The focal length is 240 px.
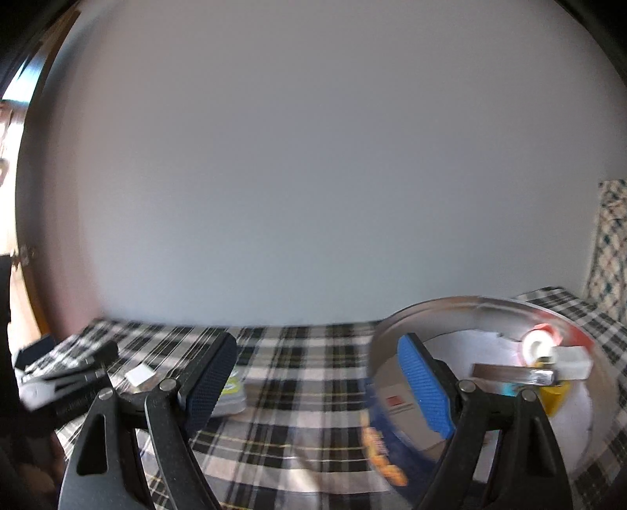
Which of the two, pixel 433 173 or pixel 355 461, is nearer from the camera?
pixel 355 461

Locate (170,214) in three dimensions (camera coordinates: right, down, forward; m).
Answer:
(-0.239, -0.092, 0.336)

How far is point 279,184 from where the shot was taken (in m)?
0.323

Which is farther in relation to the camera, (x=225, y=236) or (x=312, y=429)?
(x=225, y=236)

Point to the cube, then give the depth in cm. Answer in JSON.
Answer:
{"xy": [141, 375], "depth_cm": 20.6}

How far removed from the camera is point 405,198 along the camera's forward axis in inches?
12.71

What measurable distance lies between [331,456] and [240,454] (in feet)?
0.255

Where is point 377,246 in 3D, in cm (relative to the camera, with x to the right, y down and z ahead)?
(9.0, -3.4, 34.3)

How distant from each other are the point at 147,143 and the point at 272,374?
0.423m

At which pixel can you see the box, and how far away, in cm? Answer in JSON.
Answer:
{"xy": [231, 392], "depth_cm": 20.0}

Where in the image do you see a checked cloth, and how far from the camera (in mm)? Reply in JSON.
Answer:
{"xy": [320, 392], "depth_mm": 235}

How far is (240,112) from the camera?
0.292 m

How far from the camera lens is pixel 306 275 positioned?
0.357 m

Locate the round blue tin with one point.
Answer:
[498,377]

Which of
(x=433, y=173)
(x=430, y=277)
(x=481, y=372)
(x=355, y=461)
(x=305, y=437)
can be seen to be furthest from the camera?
(x=430, y=277)

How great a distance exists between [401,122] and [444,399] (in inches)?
13.94

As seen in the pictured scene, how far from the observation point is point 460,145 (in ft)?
0.963

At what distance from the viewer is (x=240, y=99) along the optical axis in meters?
0.285

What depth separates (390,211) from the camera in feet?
1.080

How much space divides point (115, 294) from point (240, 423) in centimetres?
40.9

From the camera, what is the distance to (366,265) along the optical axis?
35.1 cm
